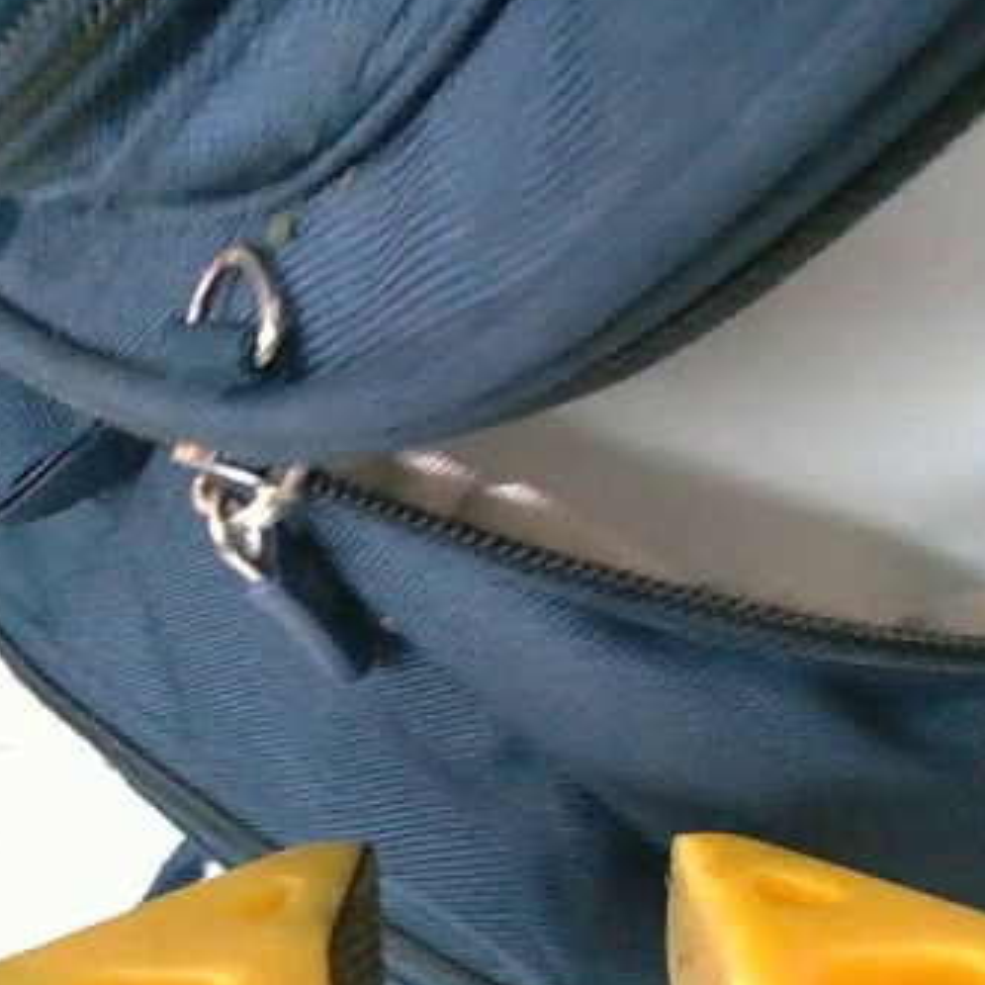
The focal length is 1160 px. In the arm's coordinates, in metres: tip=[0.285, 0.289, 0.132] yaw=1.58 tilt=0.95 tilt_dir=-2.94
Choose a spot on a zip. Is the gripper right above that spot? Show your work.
Zip: at (428, 971)
Where the gripper would land: (612, 935)
Error right in the image ≈ -0.024 m
Error up in the image ≈ -0.002 m
Image right, in the arm's axes = (cos(yaw), sin(yaw)) = (cos(1.58), sin(1.58)) = (-0.009, 1.000)
Image up, in the arm's axes = (-sin(yaw), cos(yaw)) = (-1.000, -0.009)
Move = error right × image right + error up × image up = -0.024 × (-0.009, 1.000) + (-0.002) × (-1.000, -0.009) = (0.002, -0.024) m
Target = tip + move = (0.285, 0.289) + (0.002, -0.024) = (0.287, 0.265) m
Length of the move = √(0.002² + (-0.024)²) = 0.024 m
Lined up (within 0.02 m)? 0.024 ≥ 0.02, so no
